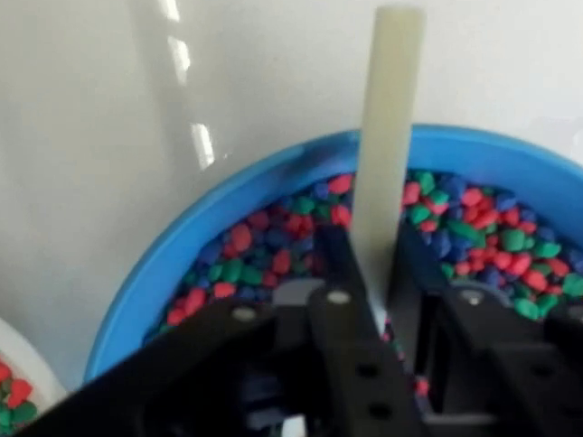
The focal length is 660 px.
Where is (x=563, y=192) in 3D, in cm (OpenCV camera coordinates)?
(7.1, -0.7, 18.0)

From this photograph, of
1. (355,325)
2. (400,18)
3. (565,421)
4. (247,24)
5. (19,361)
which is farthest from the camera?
(247,24)

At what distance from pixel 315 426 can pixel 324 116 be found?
13.9cm

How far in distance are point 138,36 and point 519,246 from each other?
0.139 metres

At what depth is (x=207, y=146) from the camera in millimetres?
230

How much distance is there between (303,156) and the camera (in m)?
0.170

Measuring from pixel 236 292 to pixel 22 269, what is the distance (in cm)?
8.9

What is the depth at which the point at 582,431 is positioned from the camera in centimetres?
8.8

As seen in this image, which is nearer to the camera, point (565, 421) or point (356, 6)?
point (565, 421)

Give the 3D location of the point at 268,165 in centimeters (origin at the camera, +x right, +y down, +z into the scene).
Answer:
(-0.6, -1.3, 16.8)

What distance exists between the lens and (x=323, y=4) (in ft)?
0.735

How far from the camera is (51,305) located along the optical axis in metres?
0.237

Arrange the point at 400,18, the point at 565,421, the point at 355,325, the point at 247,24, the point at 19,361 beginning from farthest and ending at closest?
1. the point at 247,24
2. the point at 19,361
3. the point at 400,18
4. the point at 355,325
5. the point at 565,421

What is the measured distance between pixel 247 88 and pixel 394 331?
0.104 m

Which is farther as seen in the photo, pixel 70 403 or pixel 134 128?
pixel 134 128

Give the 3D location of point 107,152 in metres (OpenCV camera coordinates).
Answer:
(-0.065, -0.023, 0.228)

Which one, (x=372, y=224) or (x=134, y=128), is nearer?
(x=372, y=224)

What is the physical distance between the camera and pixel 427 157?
181 mm

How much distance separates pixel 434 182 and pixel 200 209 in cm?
7.0

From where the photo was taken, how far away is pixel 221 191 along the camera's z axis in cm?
17.0

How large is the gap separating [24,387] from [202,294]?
0.095m

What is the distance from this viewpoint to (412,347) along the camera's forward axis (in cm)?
14.5

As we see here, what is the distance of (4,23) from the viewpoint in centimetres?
21.7
